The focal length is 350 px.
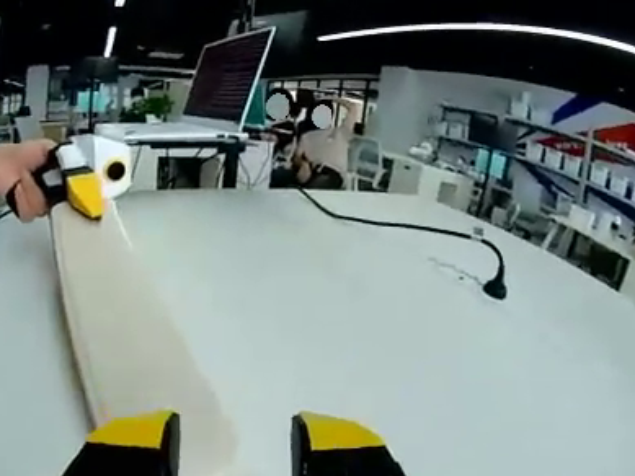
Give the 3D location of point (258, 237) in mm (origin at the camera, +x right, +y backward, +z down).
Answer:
(-79, -461, -1)

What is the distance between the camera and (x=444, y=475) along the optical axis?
0.15 m

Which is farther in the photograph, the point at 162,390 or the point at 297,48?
the point at 297,48

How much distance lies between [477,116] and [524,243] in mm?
3247

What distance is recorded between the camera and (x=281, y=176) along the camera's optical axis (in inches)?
102.71

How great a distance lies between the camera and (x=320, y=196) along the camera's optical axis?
0.81 meters

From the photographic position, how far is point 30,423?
4.48 inches

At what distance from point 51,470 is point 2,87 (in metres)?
5.73

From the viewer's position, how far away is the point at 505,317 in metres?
0.38

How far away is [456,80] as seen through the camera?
15.973 feet

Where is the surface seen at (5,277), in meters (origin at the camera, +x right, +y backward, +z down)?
(-0.292, -0.226, 0.034)

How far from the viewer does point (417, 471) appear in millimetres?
156

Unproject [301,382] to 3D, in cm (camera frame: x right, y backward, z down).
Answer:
(-0.8, -21.3, 9.4)

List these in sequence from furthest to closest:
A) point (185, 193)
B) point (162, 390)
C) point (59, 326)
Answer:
point (185, 193) → point (59, 326) → point (162, 390)

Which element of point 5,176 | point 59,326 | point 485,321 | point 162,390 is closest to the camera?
point 162,390

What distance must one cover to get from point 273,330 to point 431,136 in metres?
5.59

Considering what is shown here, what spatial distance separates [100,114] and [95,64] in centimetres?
67.8

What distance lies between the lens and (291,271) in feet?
1.24

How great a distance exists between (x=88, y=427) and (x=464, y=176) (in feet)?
13.67

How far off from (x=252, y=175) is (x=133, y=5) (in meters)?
3.86

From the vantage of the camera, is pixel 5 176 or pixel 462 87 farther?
pixel 462 87

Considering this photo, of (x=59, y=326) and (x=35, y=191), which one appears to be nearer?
(x=59, y=326)

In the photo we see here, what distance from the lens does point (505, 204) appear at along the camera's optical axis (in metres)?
3.87
